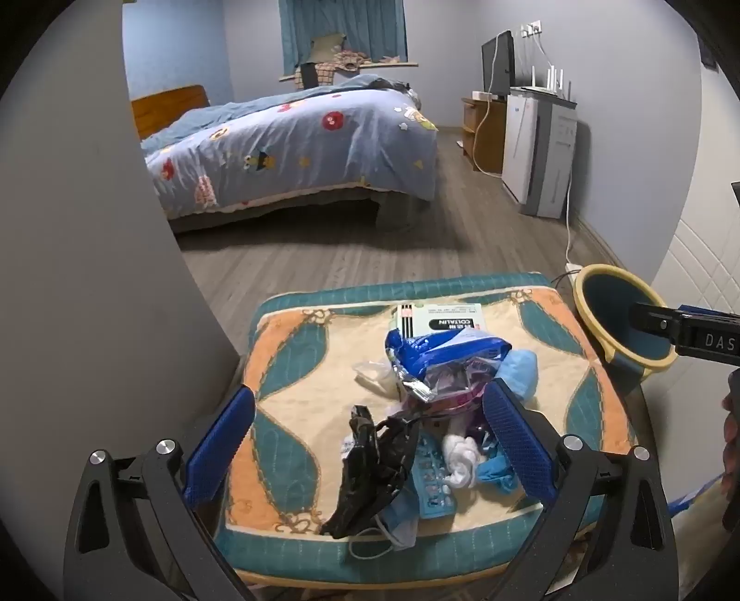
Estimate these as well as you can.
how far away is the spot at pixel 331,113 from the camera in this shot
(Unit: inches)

Approximately 32.3 inches

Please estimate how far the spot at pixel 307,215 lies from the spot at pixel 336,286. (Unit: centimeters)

Approximately 54.7 centimeters

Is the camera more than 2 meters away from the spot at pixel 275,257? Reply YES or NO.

NO

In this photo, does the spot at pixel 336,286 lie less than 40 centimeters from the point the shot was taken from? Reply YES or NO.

NO

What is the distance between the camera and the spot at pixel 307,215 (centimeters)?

Approximately 124.1 centimeters

